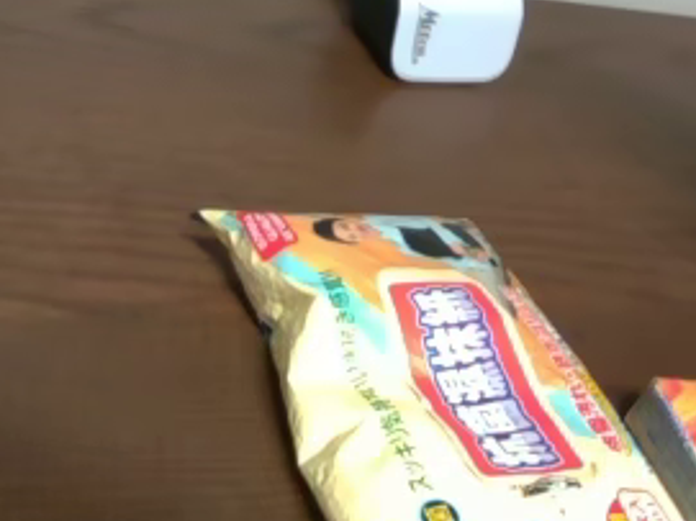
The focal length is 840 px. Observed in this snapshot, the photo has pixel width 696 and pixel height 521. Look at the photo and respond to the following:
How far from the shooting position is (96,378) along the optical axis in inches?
11.39

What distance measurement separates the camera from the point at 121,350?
0.992ft

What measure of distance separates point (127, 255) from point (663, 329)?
0.246m

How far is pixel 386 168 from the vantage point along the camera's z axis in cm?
43.8

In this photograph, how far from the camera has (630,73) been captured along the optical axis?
0.613 metres

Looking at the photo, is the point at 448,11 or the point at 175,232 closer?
the point at 175,232

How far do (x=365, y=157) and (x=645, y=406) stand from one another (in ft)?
0.622

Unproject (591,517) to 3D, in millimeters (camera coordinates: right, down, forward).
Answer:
(75, 79, 262)

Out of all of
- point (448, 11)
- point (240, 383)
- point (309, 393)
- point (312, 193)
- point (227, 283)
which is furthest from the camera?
point (448, 11)

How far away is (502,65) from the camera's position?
1.718 ft

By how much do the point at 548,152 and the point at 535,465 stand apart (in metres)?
0.263

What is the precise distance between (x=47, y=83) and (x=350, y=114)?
164mm

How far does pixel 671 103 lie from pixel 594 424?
0.368 metres

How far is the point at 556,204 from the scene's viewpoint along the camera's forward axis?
0.454 m

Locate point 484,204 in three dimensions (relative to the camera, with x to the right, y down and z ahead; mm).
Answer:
(70, -29, 436)

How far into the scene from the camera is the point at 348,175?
0.423 meters

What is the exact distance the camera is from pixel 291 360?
0.923 ft

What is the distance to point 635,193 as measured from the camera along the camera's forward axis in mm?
485

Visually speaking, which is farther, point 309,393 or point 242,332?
point 242,332

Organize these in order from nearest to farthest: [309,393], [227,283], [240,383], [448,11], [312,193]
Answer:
[309,393], [240,383], [227,283], [312,193], [448,11]

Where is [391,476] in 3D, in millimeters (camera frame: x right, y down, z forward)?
(13, 64, 251)

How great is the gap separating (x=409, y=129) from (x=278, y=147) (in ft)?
0.281

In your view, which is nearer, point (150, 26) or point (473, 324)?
point (473, 324)
